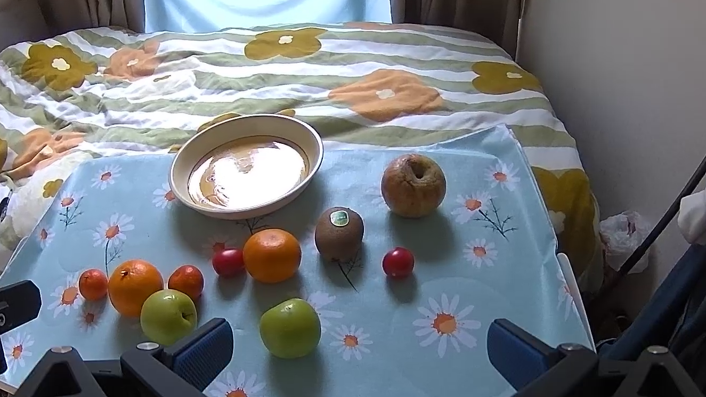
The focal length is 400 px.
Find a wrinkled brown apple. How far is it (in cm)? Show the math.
Pixel: (413, 180)
Opposite edges: (381, 185), (445, 185)
Apparent span = 445 - 381 = 64 px
Physical span ≈ 7.0 cm
Depth = focal length * physical span / apparent span = 400 * 7.0 / 64 = 43.8 cm
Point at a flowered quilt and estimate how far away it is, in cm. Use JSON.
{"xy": [58, 103], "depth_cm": 98.4}
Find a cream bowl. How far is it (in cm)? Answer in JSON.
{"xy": [247, 165], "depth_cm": 50.9}
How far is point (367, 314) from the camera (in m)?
0.371
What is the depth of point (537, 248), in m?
0.420
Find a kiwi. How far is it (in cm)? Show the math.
Pixel: (339, 231)
Opposite edges: (339, 207), (339, 260)
Apparent span = 260 - 207 = 53 px
Physical span ≈ 5.6 cm
Depth = focal length * physical span / apparent span = 400 * 5.6 / 53 = 42.3 cm
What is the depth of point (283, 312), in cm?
32.0
